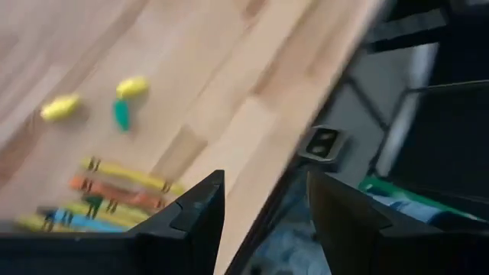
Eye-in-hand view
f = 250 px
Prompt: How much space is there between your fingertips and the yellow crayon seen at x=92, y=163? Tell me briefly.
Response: My estimate: 6.3 inches.

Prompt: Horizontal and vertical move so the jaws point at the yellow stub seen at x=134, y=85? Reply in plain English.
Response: 4.1 inches to the left and 1.1 inches up to line up with the yellow stub seen at x=134, y=85.

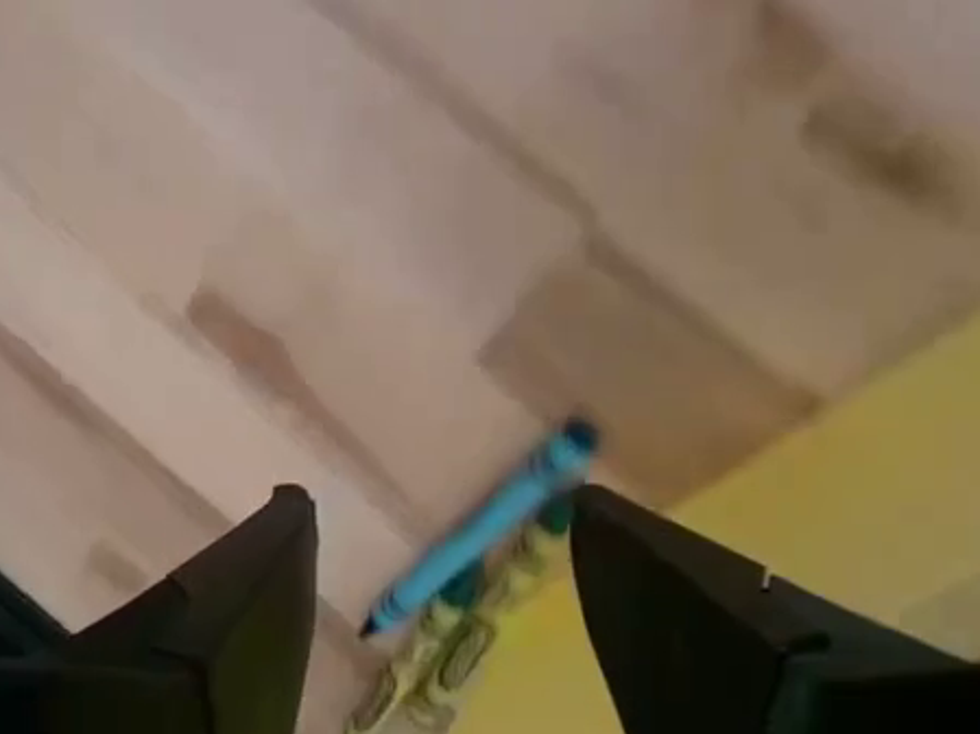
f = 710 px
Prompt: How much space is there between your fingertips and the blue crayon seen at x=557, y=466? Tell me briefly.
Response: My estimate: 2.4 inches.

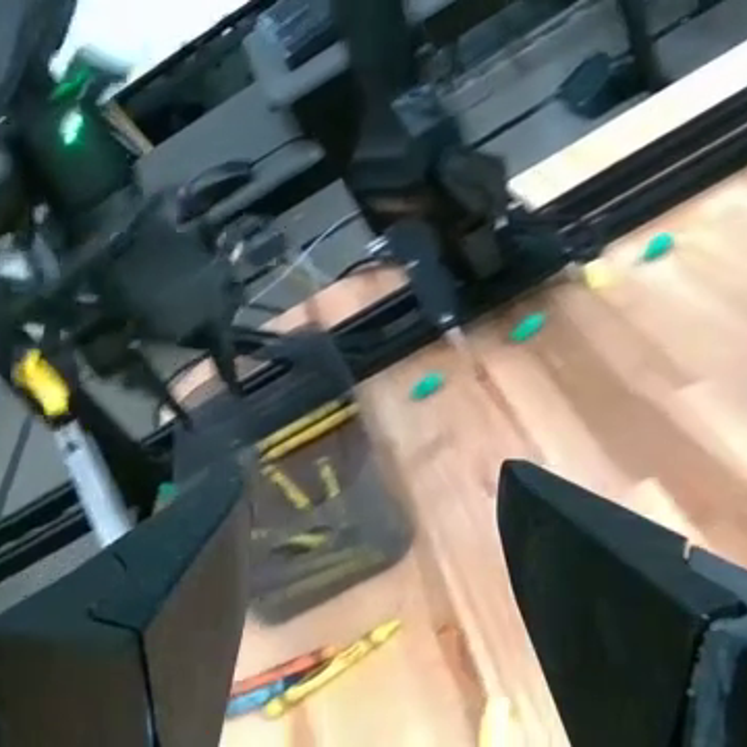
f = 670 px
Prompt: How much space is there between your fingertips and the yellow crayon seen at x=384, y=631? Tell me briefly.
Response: My estimate: 12.5 inches.

